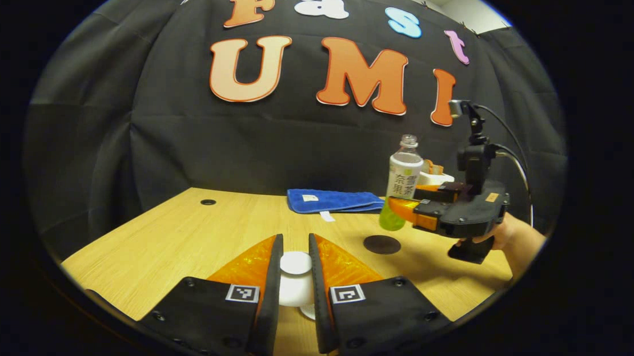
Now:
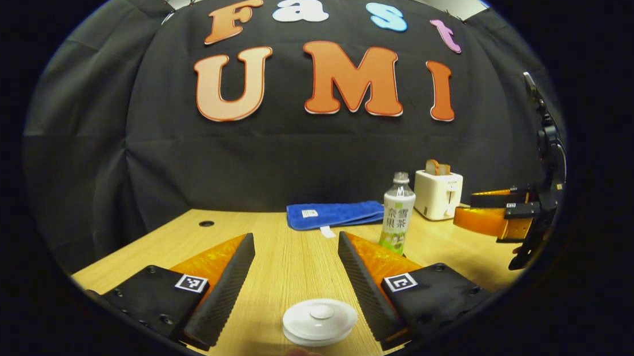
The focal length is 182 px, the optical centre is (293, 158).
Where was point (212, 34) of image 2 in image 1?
[232, 18]
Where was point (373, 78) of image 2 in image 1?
[383, 78]
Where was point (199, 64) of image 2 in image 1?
[216, 45]
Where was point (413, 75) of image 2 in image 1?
[420, 79]
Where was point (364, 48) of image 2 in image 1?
[378, 49]
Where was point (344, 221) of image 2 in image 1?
[343, 208]
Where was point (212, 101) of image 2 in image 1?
[226, 82]
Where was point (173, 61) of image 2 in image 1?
[190, 41]
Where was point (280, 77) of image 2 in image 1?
[296, 66]
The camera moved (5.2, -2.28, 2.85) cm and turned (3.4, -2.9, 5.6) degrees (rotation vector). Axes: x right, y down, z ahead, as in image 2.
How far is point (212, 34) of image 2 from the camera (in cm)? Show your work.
Same point in image 1: (232, 18)
Lens distortion: too large to triangulate
Depth ≈ 55.7 cm
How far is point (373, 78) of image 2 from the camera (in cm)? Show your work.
Same point in image 1: (383, 78)
Lens distortion: too large to triangulate
Depth ≈ 54.3 cm
